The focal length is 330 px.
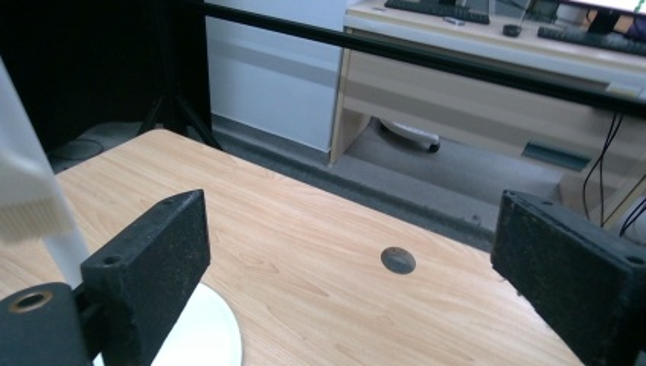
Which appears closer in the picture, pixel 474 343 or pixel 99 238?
pixel 474 343

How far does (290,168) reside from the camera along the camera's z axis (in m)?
1.673

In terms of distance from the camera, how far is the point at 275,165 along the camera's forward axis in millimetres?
1676

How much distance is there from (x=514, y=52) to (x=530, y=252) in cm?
129.0

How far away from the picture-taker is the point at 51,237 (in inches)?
7.68

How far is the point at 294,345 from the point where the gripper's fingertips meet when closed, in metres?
0.299

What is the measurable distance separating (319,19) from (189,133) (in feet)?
2.864

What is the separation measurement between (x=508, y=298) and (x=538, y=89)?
0.770 metres

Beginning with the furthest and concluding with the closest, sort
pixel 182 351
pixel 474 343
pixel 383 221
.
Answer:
pixel 383 221 > pixel 474 343 > pixel 182 351

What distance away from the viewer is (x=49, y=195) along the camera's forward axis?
18.1 centimetres

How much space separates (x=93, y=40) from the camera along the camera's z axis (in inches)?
54.30

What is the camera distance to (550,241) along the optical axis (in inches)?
2.89

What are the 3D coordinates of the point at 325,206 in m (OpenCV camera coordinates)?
(0.005, 0.040, 0.547)

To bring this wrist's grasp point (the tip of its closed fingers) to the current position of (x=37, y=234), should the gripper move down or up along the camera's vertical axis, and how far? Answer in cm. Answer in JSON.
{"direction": "down", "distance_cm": 2.3}

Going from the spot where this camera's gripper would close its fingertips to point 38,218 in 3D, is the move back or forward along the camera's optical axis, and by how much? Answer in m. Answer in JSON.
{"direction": "forward", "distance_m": 0.071}

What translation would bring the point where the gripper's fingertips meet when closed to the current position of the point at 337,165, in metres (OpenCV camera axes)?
(0.070, -0.096, 1.620)

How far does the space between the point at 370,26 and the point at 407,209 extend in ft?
2.571

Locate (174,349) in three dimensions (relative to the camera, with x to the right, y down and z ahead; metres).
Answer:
(-0.148, 0.167, 0.328)

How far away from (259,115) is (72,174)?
125.0cm

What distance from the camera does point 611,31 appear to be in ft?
4.083

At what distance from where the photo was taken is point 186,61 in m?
1.460

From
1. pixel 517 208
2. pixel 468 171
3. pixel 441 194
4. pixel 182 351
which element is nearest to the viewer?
pixel 517 208

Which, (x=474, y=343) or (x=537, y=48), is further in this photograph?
(x=537, y=48)

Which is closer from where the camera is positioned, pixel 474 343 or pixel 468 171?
pixel 474 343

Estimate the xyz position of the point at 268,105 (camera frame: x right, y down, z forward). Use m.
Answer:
(-0.272, -0.390, 1.689)

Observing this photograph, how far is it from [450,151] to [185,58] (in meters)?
1.507

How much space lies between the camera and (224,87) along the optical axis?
1742 mm
